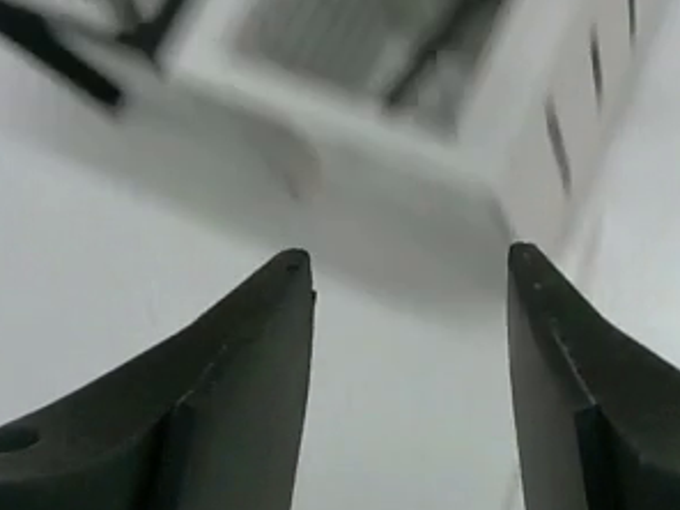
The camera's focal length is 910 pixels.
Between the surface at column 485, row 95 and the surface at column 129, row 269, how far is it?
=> 217 millimetres.
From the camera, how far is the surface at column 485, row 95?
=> 231 millimetres.
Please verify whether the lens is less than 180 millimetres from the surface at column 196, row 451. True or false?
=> True.
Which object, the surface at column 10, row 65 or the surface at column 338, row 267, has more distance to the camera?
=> The surface at column 10, row 65.
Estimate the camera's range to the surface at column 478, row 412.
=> 344 millimetres.
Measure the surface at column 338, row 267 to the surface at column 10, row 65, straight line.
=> 200 millimetres.
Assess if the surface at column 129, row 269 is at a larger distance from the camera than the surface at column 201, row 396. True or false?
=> True.
